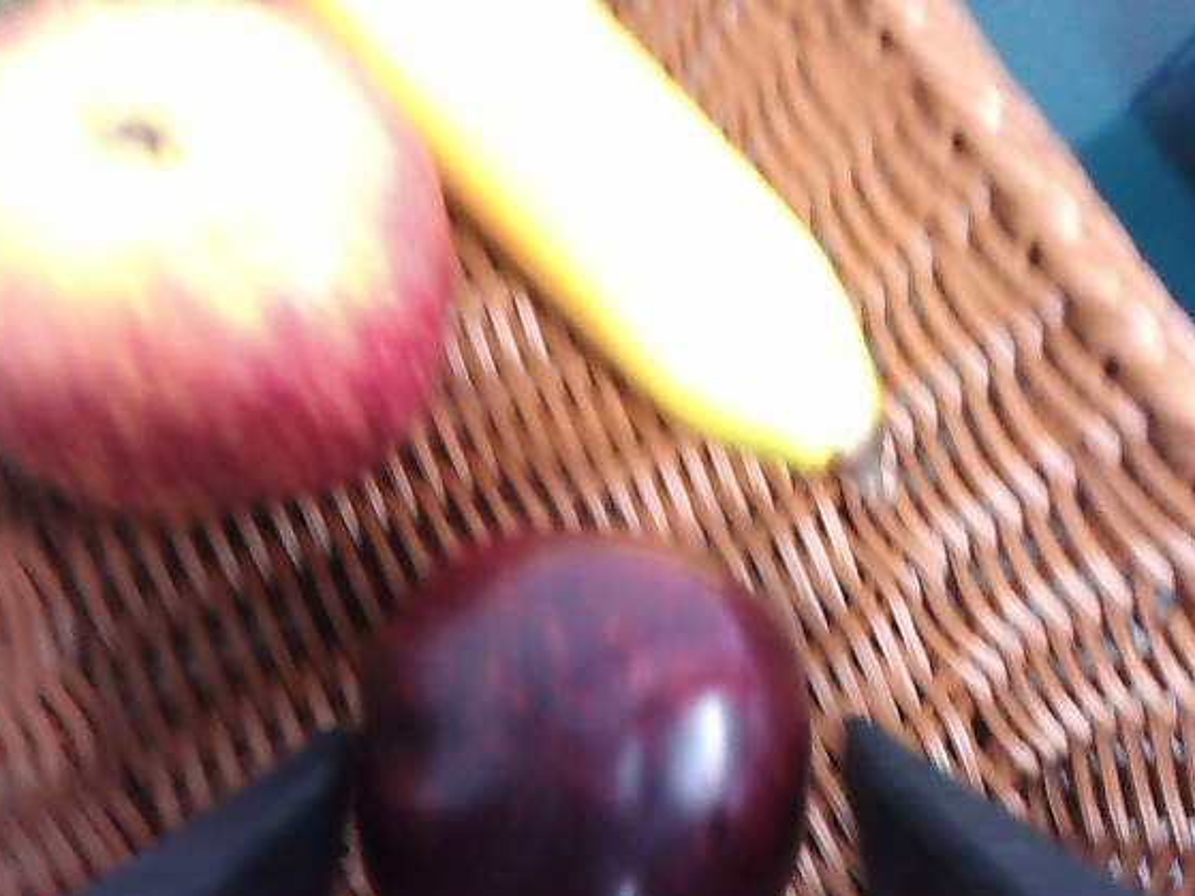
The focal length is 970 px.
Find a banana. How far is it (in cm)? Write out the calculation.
Location: (629, 238)
Endpoints: (528, 280), (705, 115)
Span in pixels = √((705 - 528)² + (280 - 115)²) = 242 px
Physical span ≈ 4.0 cm
Depth = focal length × physical span / span in pixels = 970 × 4.0 / 242 = 16.0 cm
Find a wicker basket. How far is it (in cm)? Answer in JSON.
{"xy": [1057, 557], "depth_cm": 15.1}
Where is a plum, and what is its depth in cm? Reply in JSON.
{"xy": [582, 766], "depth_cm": 9.9}
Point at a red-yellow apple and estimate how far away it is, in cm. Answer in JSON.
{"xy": [169, 238], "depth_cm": 11.0}
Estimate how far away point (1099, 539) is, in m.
0.14
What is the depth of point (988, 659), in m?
0.17
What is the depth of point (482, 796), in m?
0.10
